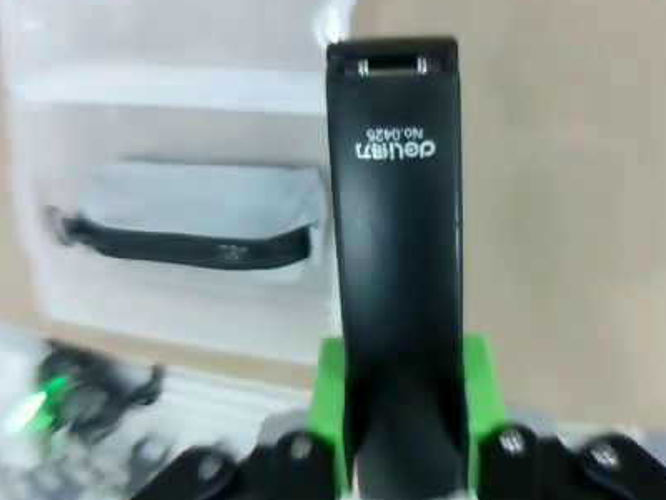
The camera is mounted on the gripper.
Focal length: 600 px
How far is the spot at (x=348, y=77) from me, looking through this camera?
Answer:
~12.2 cm
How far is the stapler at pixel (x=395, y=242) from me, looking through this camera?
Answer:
~12.8 cm
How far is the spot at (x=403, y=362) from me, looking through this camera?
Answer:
~13.7 cm
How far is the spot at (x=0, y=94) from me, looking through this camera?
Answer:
~53.4 cm
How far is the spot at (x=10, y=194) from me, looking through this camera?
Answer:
~58.2 cm
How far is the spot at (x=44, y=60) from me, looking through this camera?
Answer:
~47.1 cm
